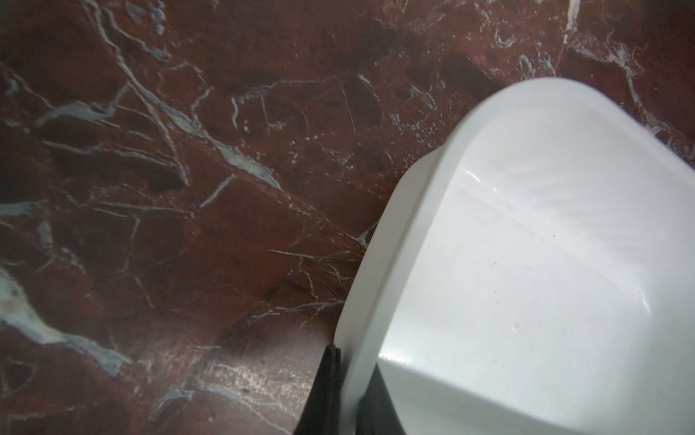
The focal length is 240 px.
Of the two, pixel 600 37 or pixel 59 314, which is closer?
pixel 59 314

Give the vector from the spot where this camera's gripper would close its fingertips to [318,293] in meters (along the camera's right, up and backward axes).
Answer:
(-0.016, 0.011, -0.038)

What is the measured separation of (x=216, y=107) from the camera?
0.122 m

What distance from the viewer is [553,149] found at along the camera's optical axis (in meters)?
0.105

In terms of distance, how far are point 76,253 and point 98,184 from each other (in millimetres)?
30

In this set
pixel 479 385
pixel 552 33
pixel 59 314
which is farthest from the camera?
pixel 552 33

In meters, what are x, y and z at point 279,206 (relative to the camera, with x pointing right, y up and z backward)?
(-0.035, 0.005, -0.129)

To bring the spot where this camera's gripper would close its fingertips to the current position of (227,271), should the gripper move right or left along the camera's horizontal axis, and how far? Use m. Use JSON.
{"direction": "left", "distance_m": 0.060}

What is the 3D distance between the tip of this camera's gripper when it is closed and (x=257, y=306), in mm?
55

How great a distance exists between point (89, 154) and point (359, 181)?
126mm

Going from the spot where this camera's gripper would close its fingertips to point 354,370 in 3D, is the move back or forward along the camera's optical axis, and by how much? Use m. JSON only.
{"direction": "back", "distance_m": 0.024}

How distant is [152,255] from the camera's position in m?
0.114

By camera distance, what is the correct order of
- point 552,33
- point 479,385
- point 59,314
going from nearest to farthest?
point 59,314 < point 479,385 < point 552,33

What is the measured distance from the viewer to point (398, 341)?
0.140m

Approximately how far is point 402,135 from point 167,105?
4.85 inches

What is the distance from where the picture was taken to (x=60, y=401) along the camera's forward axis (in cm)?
10.5

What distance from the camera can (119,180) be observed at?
0.365 ft

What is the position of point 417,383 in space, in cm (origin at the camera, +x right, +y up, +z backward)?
(4.1, -9.1, -14.2)

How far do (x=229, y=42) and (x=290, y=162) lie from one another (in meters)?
0.063

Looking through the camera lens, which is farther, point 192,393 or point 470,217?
point 470,217

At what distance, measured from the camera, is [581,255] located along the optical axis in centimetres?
16.8

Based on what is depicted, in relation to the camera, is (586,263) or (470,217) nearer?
(470,217)

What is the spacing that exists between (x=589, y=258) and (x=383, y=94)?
177 millimetres

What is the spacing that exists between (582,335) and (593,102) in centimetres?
16.9

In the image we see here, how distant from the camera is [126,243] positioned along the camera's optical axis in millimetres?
112

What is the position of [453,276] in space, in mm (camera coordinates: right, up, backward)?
(64, -34, -147)

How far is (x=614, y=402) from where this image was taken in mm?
179
